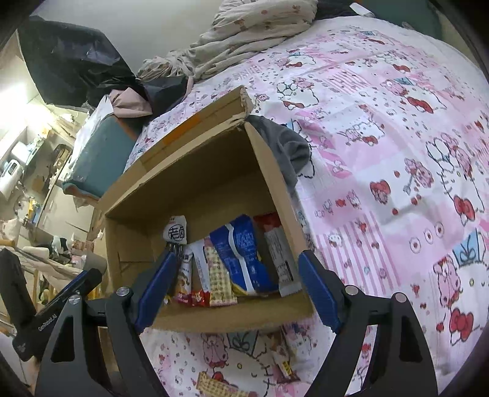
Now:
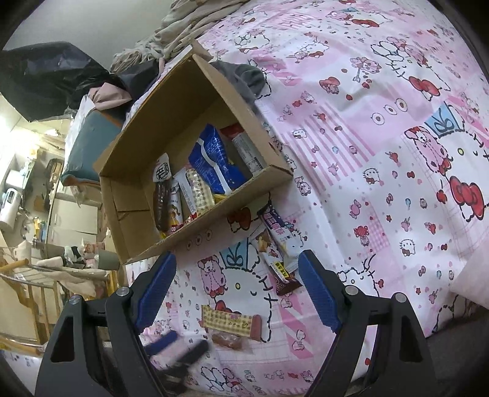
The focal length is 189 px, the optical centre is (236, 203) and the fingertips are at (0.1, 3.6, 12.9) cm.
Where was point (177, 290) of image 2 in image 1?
[174, 349]
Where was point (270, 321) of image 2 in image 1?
out of view
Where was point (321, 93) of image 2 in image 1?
[368, 197]
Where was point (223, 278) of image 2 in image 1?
[225, 355]
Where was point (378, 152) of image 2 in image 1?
[404, 283]
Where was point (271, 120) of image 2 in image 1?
[309, 213]
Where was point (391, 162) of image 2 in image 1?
[411, 293]
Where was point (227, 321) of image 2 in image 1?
[224, 392]
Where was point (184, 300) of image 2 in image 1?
[180, 360]
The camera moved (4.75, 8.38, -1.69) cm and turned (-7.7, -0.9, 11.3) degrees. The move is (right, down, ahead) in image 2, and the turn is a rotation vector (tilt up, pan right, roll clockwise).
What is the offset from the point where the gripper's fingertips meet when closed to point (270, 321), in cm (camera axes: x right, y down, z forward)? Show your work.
Same point in image 1: out of view, so can't triangulate
Depth by eye: about 19.0 cm
Right of the camera: about 4.1 cm
Down from the camera: about 14.1 cm
Offset = (right, down, depth) - fingertips = (4.1, 14.1, 19.0) - (0.1, 3.6, 12.9) = (4.0, 10.5, 6.1) cm
Would closing now pinch that exact spot? no
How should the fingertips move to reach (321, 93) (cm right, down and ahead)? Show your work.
Same point in image 1: (368, 197)
Lens distortion: too large to triangulate
Depth by eye: about 20.4 cm
Right of the camera: about 11.4 cm
Down from the camera: about -14.8 cm
Offset = (right, down, depth) - fingertips = (11.4, -14.8, 20.4) - (0.1, 3.6, 12.9) = (11.3, -18.4, 7.5) cm
Would closing now pinch that exact spot? no
